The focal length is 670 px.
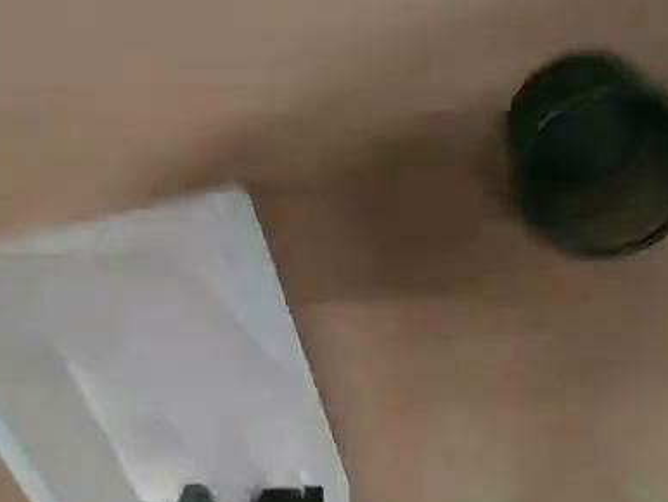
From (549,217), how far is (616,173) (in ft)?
0.23

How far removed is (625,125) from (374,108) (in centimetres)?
15.1

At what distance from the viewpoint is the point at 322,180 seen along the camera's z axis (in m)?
0.47

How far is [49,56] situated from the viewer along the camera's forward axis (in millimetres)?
454

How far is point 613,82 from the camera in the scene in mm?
338

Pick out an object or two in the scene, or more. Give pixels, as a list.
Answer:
- paper (142, 366)

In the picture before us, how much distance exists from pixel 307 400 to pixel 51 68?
30.2cm

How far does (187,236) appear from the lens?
0.42 meters

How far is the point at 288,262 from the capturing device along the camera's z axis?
0.50 m

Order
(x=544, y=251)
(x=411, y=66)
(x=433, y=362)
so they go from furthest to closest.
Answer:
1. (x=433, y=362)
2. (x=544, y=251)
3. (x=411, y=66)

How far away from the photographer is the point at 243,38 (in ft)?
1.41

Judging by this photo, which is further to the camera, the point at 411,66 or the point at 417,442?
the point at 417,442

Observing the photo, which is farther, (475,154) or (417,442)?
(417,442)

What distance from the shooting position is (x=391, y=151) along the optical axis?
44.9cm

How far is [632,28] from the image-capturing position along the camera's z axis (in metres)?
0.40

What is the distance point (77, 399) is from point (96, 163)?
23.4cm

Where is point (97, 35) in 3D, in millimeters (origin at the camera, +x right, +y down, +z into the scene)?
(-155, -141, 442)

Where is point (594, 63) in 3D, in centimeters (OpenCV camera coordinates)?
(14.2, -10.2, 38.5)
